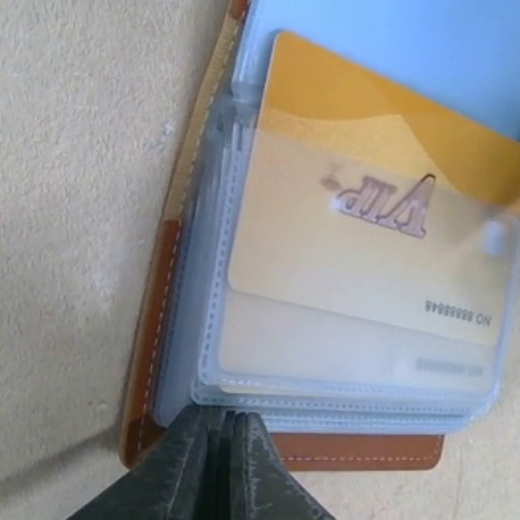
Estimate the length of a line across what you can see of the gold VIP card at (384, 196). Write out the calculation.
Actual span: about 6.8 cm
Endpoints: (348, 383), (405, 89)
Apparent span = sqrt((405 - 348)^2 + (383 - 89)^2) = 299 px
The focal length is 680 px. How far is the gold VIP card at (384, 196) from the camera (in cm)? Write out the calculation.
Depth = focal length * actual span / apparent span = 680 * 6.8 / 299 = 15.5 cm
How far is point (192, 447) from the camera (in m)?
0.12
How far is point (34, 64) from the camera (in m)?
0.13
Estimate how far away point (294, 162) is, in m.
0.14
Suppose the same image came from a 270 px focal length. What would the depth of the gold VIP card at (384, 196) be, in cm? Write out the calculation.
Depth = focal length * actual span / apparent span = 270 * 6.8 / 299 = 6.1 cm
